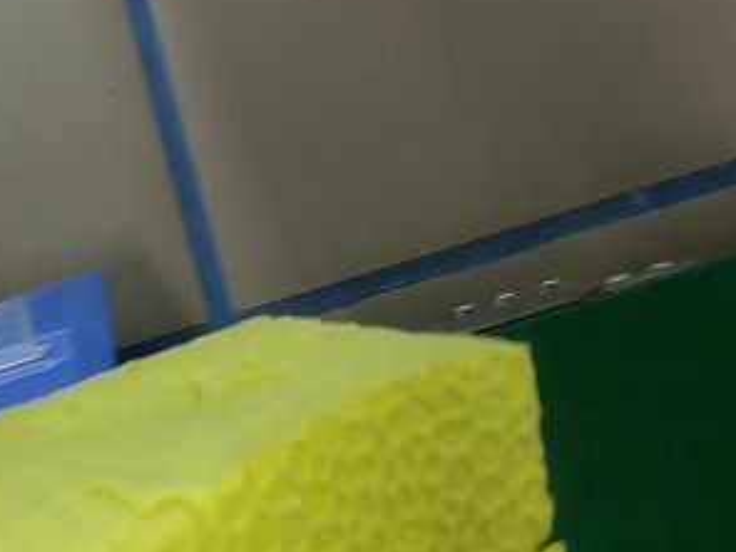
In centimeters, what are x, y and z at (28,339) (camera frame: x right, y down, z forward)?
(-11.0, 2.1, 36.7)

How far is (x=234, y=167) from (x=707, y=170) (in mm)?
183

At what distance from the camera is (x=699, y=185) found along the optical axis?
0.461 metres

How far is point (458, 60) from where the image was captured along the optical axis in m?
0.465

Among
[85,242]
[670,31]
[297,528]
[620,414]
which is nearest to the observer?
[297,528]

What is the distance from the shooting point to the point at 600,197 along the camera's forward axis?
1.498 ft

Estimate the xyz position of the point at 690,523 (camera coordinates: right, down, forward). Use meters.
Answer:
(0.094, 0.073, 0.365)

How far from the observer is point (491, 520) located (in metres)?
0.132

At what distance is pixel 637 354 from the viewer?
37.4cm

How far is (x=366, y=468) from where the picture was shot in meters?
0.126

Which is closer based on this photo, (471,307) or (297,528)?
(297,528)

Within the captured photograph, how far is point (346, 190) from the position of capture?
45.1 cm

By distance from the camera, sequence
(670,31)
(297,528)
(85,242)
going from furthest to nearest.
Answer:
(670,31)
(85,242)
(297,528)

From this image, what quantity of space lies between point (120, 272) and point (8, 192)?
0.056 m

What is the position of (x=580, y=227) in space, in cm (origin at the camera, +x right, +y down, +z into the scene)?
(8.1, -1.9, 45.4)

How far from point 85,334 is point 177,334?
0.246 ft

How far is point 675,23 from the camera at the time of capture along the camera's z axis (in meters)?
0.473

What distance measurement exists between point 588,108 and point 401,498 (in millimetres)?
358

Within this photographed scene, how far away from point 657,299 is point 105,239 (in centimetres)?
20.3

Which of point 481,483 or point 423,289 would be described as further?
point 423,289

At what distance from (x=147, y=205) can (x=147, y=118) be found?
36mm

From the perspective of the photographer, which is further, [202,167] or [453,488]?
[202,167]

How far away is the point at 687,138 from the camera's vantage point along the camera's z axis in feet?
1.519
